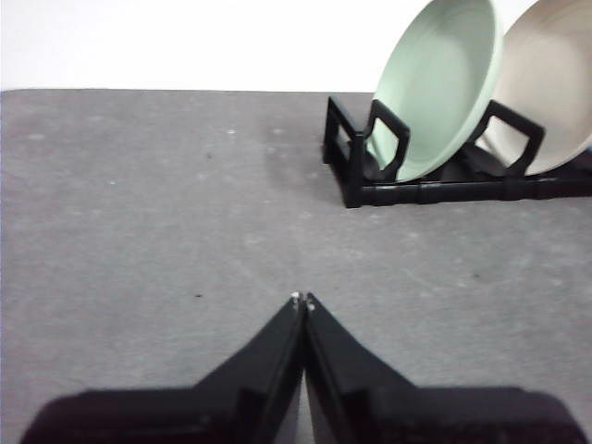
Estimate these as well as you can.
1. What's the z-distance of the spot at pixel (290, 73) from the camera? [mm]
Looks like 751 mm.
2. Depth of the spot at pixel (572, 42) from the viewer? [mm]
452 mm or so.
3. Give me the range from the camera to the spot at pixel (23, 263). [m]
Close to 0.323 m.
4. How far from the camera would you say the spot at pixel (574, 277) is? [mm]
The spot at pixel (574, 277) sits about 347 mm away.
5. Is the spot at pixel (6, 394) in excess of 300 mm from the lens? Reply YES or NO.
NO
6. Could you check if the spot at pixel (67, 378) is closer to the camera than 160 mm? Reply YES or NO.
NO
